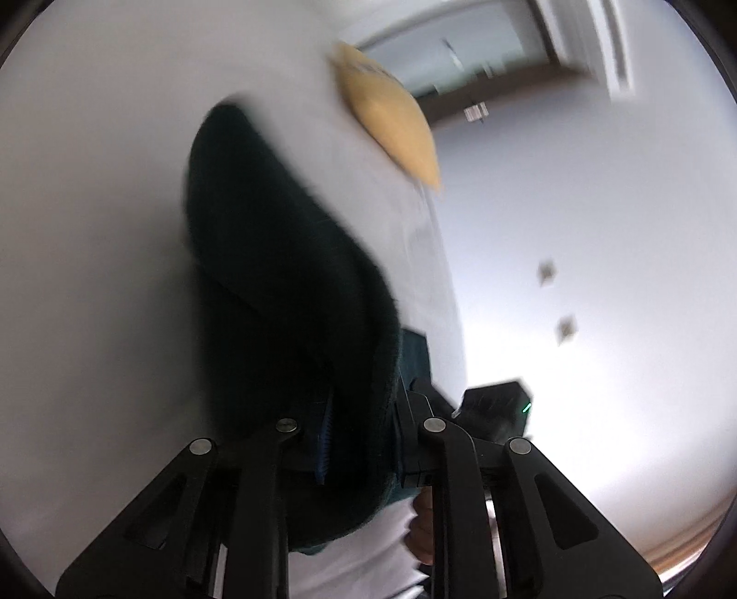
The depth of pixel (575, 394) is 1.42 m.
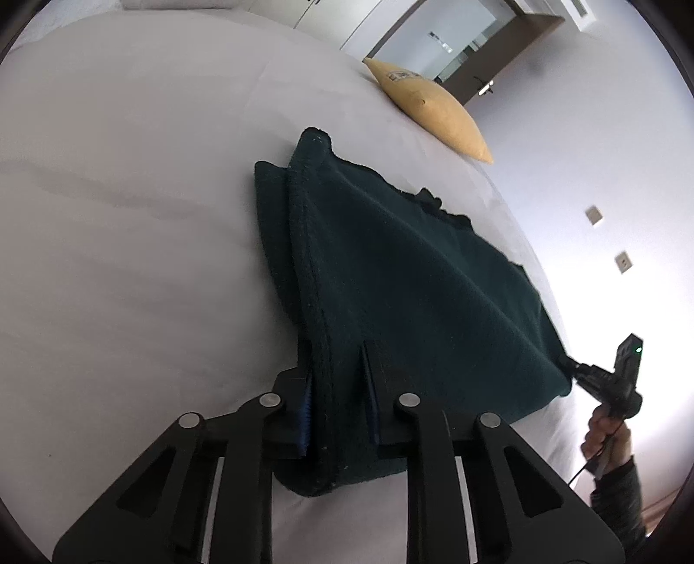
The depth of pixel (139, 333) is 0.11 m.
